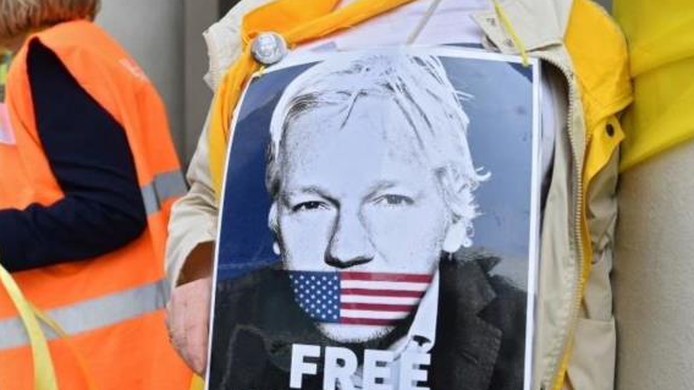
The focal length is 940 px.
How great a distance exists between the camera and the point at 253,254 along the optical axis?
4.58 feet

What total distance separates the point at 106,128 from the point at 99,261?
1.08 ft

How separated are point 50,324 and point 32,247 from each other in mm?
213

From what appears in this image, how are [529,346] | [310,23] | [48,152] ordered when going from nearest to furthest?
1. [529,346]
2. [310,23]
3. [48,152]

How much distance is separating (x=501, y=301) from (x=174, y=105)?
3.08 meters

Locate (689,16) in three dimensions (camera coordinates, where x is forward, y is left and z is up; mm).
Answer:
(1256, -450, 234)

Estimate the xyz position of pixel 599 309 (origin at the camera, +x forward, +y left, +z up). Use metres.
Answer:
(1.42, -0.38, -0.17)

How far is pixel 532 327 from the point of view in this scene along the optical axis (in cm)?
129

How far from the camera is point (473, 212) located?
1300mm

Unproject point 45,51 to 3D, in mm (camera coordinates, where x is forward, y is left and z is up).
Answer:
(2205, 709, 336)

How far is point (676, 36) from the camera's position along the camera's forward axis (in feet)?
4.22

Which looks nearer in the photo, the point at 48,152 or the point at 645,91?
the point at 645,91

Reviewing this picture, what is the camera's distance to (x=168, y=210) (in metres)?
2.33

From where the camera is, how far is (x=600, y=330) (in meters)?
1.41

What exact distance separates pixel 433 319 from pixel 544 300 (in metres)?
0.16

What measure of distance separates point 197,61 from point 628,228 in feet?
18.4

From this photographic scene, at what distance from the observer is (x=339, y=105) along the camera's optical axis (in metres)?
1.37

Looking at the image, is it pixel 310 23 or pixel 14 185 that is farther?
pixel 14 185

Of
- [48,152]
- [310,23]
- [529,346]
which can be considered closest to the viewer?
[529,346]

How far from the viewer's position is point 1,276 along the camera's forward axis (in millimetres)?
2233

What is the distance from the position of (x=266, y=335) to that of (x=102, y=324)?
1.04 m

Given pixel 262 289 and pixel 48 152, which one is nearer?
pixel 262 289

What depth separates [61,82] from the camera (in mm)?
2198
